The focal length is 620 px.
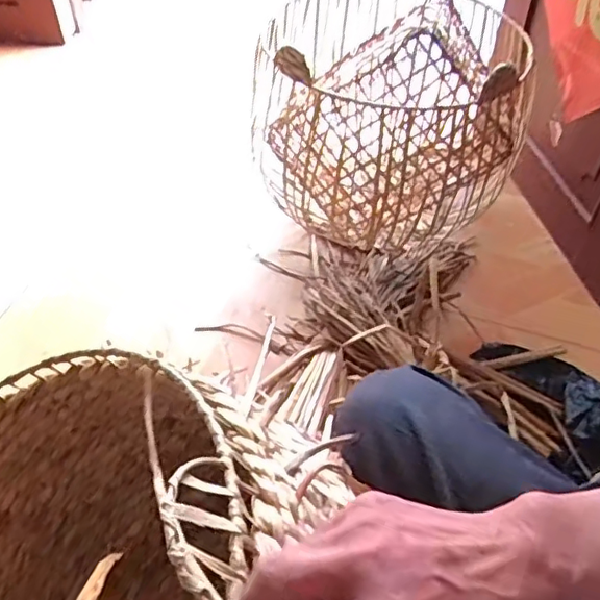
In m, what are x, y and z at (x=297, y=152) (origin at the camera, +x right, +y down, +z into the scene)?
(-0.005, -0.273, 1.139)

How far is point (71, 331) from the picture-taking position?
110.5 cm

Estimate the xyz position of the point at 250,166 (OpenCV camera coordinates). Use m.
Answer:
(-0.098, -0.266, 1.223)

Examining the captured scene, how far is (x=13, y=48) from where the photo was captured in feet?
6.17

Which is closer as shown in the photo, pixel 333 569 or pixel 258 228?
pixel 333 569

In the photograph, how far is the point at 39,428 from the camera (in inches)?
26.53

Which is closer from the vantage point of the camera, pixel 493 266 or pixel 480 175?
pixel 480 175

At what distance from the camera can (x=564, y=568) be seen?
30.9 cm

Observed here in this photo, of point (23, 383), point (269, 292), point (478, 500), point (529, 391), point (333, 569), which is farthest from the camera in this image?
point (269, 292)

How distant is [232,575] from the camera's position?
0.33m

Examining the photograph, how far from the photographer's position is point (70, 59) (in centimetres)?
186.8

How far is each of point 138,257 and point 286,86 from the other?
16.65 inches

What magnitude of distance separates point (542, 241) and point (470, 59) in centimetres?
44.3

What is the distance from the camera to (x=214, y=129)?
119.9 centimetres

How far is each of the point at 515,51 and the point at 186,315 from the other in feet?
2.73

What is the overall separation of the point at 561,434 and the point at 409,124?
1.865 feet

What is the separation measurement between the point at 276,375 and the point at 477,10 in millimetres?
808

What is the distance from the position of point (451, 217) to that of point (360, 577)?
44.53 inches

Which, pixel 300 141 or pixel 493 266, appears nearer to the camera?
pixel 300 141

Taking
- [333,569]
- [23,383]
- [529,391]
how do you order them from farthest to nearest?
[529,391], [23,383], [333,569]

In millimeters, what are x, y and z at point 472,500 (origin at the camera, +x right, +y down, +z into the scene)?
(133, 154, 476)

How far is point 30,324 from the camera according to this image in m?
1.08

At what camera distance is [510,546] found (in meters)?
0.31
